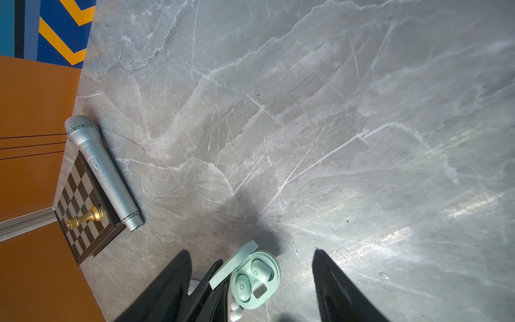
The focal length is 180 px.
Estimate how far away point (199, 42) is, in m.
0.214
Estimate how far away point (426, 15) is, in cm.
12.2
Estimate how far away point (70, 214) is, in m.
0.441
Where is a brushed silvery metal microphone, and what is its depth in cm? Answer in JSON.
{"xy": [83, 132], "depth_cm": 33.4}
